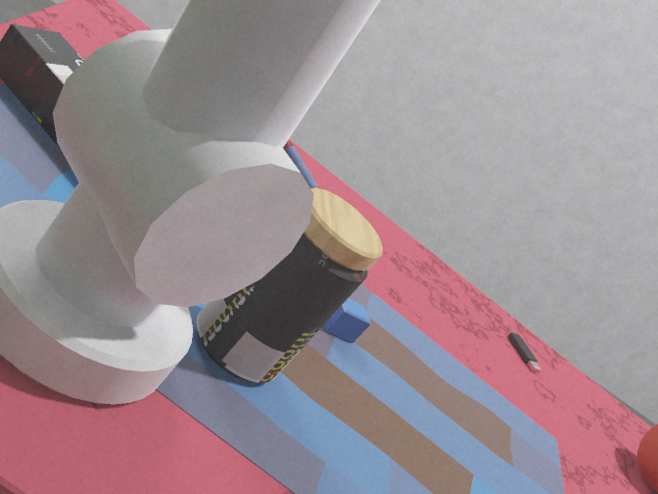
closest to lens, the pen at pixel (300, 164) or the jar at pixel (292, 294): the jar
closest to lens, the plug at pixel (524, 351) or the spot at pixel (335, 213): the spot at pixel (335, 213)
closest to lens, the spot at pixel (151, 283) or the spot at pixel (6, 131): the spot at pixel (151, 283)
closest to lens, the block at pixel (348, 321) or the spot at pixel (656, 463): the block at pixel (348, 321)
